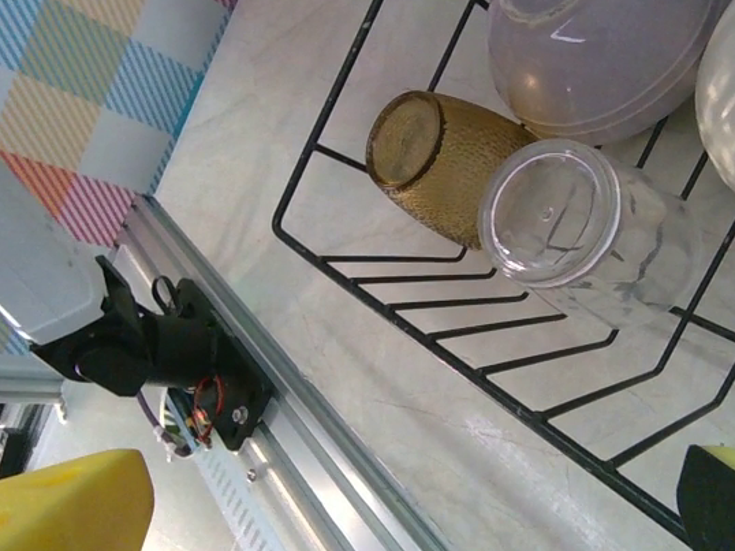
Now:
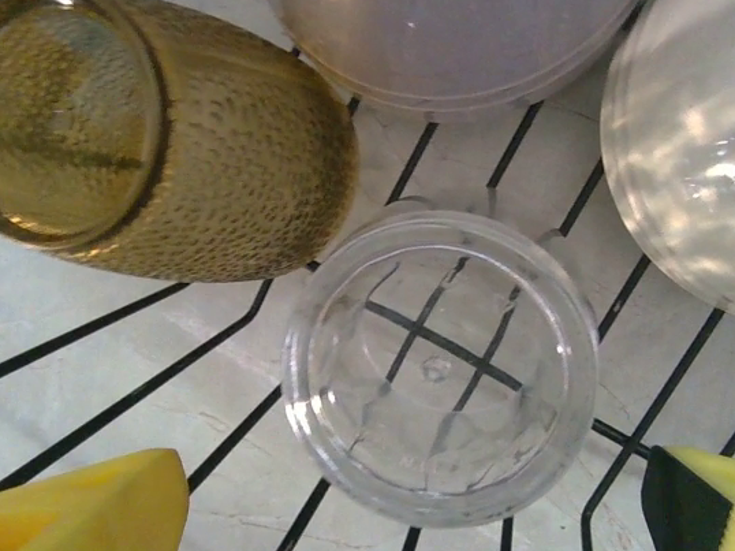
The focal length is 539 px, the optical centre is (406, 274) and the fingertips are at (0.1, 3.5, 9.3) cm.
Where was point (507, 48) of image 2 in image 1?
[621, 86]
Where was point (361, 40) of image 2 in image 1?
[546, 104]
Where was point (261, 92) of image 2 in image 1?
[487, 125]
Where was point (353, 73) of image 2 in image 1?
[545, 121]
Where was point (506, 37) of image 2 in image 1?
[620, 81]
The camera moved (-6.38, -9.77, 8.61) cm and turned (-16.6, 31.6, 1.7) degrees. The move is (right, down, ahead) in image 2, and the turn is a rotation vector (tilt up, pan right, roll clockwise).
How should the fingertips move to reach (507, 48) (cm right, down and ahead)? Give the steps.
Match in image 1: (621, 86)
Lens distortion: small
With the camera's turn undone = (621, 86) rotated by (16.6, -31.6, -1.7) degrees = (310, -101)
Disparity in x = 310 - 507 = -197 px
Pixels from centre = 310 - 406 = -96 px
Depth = (focal length * move right - pixels from centre * move ahead) / disparity = (539 * (-6.38) - (-96) * 8.61) / (-197) = (-3438.82 - (-826.56)) / (-197) = -2612.26 / (-197) = 13.3 cm
Right of the camera = (x - centre x) * depth / focal length = (507 - 406) * 13.3 / 539 = 2.5 cm
Down from the camera = (y - centre y) * depth / focal length = (48 - 274) * 13.3 / 539 = -5.6 cm
From the fingertips = (right, down, depth) - fingertips = (2.5, -5.6, 13.3) - (0.1, 3.5, 9.3) = (2.4, -9.1, 4.0) cm
If I closed now, would that point be between the fingertips? no
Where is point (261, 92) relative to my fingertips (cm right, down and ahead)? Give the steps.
Match in image 1: (487, 125)
Lens distortion: small
With the camera's turn undone = (487, 125) rotated by (16.6, -31.6, -1.7) degrees = (155, -87)
Disparity in y = -87 - 92 = -179 px
Pixels from centre = -87 - 274 = -361 px
Depth = (focal length * move down - pixels from centre * move ahead) / disparity = (539 * (-9.77) - (-361) * 8.61) / (-179) = (-5266.03 - (-3108.21)) / (-179) = -2157.82 / (-179) = 12.1 cm
Right of the camera = (x - centre x) * depth / focal length = (261 - 406) * 12.1 / 539 = -3.3 cm
Down from the camera = (y - centre y) * depth / focal length = (92 - 274) * 12.1 / 539 = -4.1 cm
From the fingertips = (right, down, depth) - fingertips = (-3.3, -4.1, 12.1) - (0.1, 3.5, 9.3) = (-3.4, -7.6, 2.8) cm
If I closed now, would that point be between the fingertips? no
